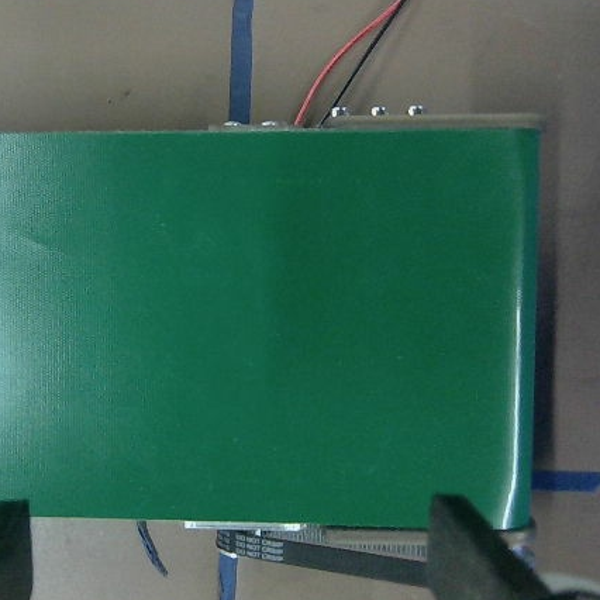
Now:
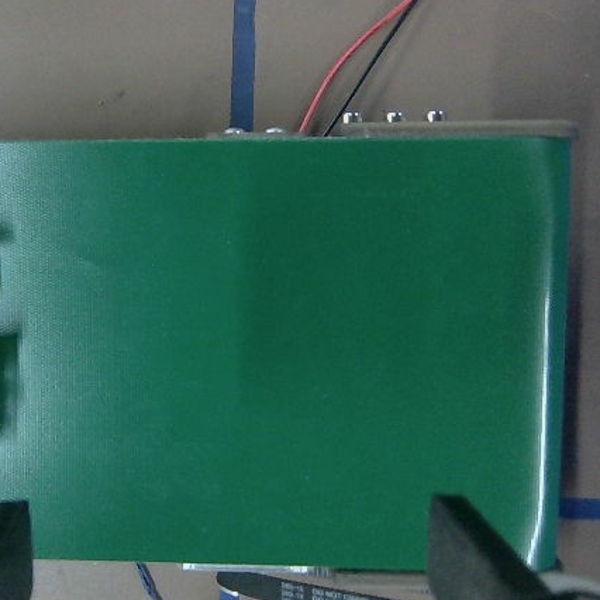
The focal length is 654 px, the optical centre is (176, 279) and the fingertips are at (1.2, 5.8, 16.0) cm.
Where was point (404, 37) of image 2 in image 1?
[390, 40]
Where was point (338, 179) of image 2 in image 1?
[326, 167]
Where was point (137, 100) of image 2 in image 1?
[142, 98]
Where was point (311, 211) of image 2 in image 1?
[300, 197]
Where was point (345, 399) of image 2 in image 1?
[331, 374]
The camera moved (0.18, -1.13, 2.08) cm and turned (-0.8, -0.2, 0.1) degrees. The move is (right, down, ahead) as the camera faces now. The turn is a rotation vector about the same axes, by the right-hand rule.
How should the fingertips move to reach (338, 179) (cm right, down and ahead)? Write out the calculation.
In image 1: (326, 167)
Lens distortion: small
Corrected for the turn = (326, 167) rotated by (0.8, 0.2, -0.1) degrees = (329, 157)
Shift in y = 157 - 179 = -22 px
Pixels from centre = 157 - 279 = -122 px
Depth = (focal length × move down - pixels from centre × move ahead) / shift = (654 × (-1.13) - (-122) × 2.08) / (-22) = (-739.02 - (-253.76)) / (-22) = -485.26 / (-22) = 22.1 cm
Right of the camera = (x - centre x) × depth / focal length = (338 - 176) × 22.1 / 654 = 5.5 cm
Down from the camera = (y - centre y) × depth / focal length = (179 - 279) × 22.1 / 654 = -3.4 cm
Offset = (right, down, depth) - fingertips = (5.5, -3.4, 22.1) - (1.2, 5.8, 16.0) = (4.3, -9.2, 6.1) cm
Would closing now pinch that exact spot? no
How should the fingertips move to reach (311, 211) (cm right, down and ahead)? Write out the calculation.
In image 1: (300, 197)
Lens distortion: small
Corrected for the turn = (300, 197) rotated by (0.8, 0.2, -0.1) degrees = (302, 187)
Shift in y = 187 - 211 = -24 px
Pixels from centre = 187 - 279 = -92 px
Depth = (focal length × move down - pixels from centre × move ahead) / shift = (654 × (-1.13) - (-92) × 2.08) / (-24) = (-739.02 - (-191.36)) / (-24) = -547.66 / (-24) = 22.8 cm
Right of the camera = (x - centre x) × depth / focal length = (311 - 176) × 22.8 / 654 = 4.7 cm
Down from the camera = (y - centre y) × depth / focal length = (211 - 279) × 22.8 / 654 = -2.4 cm
Offset = (right, down, depth) - fingertips = (4.7, -2.4, 22.8) - (1.2, 5.8, 16.0) = (3.5, -8.2, 6.8) cm
Would closing now pinch that exact spot? no
